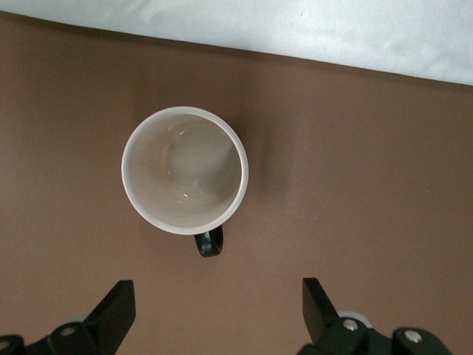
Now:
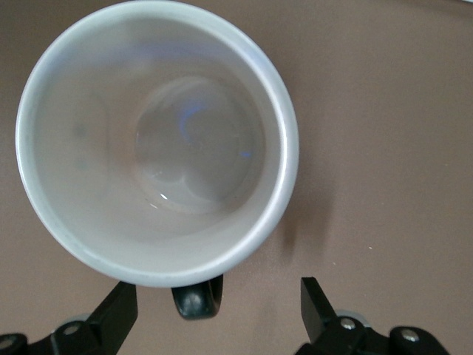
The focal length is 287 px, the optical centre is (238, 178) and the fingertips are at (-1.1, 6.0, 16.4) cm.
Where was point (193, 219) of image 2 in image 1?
[203, 206]
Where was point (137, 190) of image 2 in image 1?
[170, 192]
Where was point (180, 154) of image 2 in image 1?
[193, 169]
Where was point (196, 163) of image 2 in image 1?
[202, 173]
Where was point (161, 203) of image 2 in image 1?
[184, 199]
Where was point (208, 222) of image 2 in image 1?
[212, 207]
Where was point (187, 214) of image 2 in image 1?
[199, 204]
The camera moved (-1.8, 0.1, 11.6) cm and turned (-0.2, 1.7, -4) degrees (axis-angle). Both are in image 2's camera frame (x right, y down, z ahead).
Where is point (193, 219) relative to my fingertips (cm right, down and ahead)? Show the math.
Match in image 1: (203, 206)
Lens distortion: small, but the shift is too small to rely on once the turn is undone
Depth ≈ 16.6 cm
Right of the camera = (x − centre x) × depth / focal length = (193 − 238) × 16.6 / 287 = -2.6 cm
Down from the camera = (y − centre y) × depth / focal length = (219 − 178) × 16.6 / 287 = 2.4 cm
From the fingertips = (right, down, depth) − fingertips = (-2.6, 2.4, 16.6) − (-1.1, 6.0, 16.4) = (-1.5, -3.6, 0.2) cm
Is that point where the fingertips would close? no
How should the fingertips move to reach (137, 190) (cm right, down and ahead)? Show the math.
Match in image 1: (170, 192)
Lens distortion: small, but the shift is too small to rely on once the turn is undone
Depth ≈ 16.7 cm
Right of the camera = (x − centre x) × depth / focal length = (137 − 238) × 16.7 / 287 = -5.9 cm
Down from the camera = (y − centre y) × depth / focal length = (190 − 178) × 16.7 / 287 = 0.7 cm
From the fingertips = (right, down, depth) − fingertips = (-5.9, 0.7, 16.7) − (-1.1, 6.0, 16.4) = (-4.8, -5.3, 0.3) cm
Is that point where the fingertips would close? no
